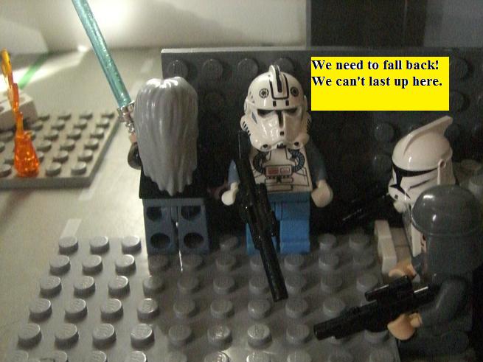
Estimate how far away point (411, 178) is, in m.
0.132
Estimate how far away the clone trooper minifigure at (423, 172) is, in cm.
14.1
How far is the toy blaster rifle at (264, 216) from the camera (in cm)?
13.3
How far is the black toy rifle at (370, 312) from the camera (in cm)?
11.6
